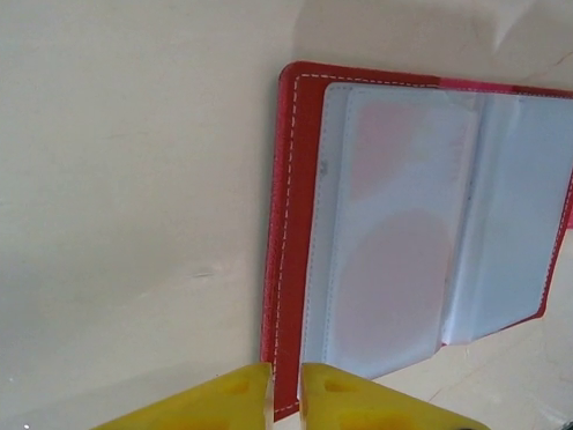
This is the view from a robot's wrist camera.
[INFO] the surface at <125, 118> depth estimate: 9.6 cm
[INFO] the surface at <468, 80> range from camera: 15.2 cm
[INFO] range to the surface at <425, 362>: 18.5 cm
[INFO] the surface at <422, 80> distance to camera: 13.8 cm
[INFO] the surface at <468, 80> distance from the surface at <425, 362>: 11.0 cm
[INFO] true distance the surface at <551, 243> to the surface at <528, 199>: 3.3 cm
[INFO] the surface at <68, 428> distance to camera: 10.7 cm
